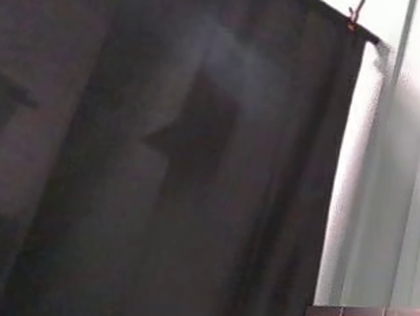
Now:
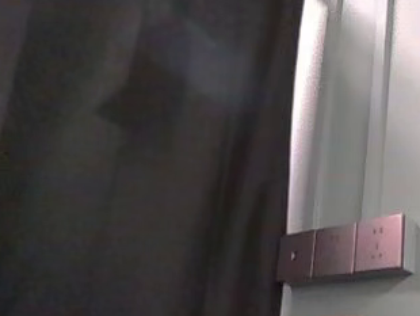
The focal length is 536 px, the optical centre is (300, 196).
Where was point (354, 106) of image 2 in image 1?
[396, 181]
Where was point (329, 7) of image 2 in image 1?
[385, 75]
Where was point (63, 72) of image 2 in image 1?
[116, 117]
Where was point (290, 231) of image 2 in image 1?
[317, 303]
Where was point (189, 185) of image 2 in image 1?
[221, 240]
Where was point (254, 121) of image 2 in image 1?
[294, 181]
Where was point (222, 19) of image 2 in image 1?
[278, 76]
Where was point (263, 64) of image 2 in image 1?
[311, 124]
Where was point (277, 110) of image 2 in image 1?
[318, 172]
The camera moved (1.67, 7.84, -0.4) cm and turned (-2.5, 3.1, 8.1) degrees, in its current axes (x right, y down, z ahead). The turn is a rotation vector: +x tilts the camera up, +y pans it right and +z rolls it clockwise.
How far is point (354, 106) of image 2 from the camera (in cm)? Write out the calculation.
In image 1: (396, 181)
Lens distortion: small
With the camera's turn undone = (396, 181) rotated by (2.5, -3.1, -8.1) degrees = (362, 147)
Parallax in y = 147 − 106 = 41 px
Pixels from centre = 147 − 196 = -49 px
Depth = (focal length × move down − pixels from centre × move ahead) ÷ parallax = (536 × 7.84 − (-49) × (-0.4)) ÷ 41 = (4202.24 − 19.6) ÷ 41 = 4182.64 ÷ 41 = 102.0 cm
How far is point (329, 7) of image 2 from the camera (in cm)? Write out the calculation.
In image 1: (385, 75)
Lens distortion: small
With the camera's turn undone = (385, 75) rotated by (2.5, -3.1, -8.1) degrees = (337, 42)
Parallax in y = 42 − 7 = 35 px
Pixels from centre = 42 − 196 = -154 px
Depth = (focal length × move down − pixels from centre × move ahead) ÷ parallax = (536 × 7.84 − (-154) × (-0.4)) ÷ 35 = (4202.24 − 61.6) ÷ 35 = 4140.64 ÷ 35 = 118.3 cm
